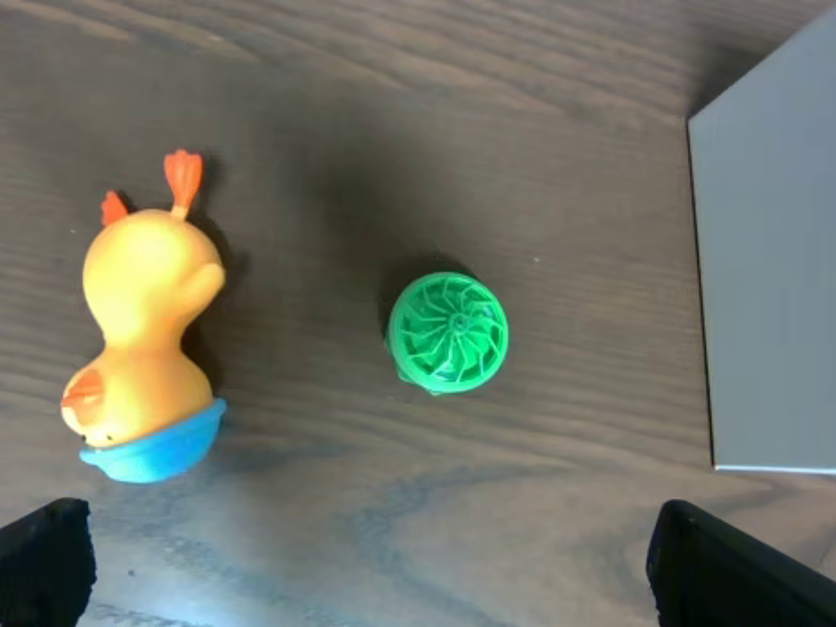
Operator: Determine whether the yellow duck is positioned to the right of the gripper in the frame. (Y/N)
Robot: N
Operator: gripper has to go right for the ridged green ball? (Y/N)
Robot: Y
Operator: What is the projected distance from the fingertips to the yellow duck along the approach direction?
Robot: 11.5 cm
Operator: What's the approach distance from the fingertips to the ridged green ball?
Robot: 14.6 cm
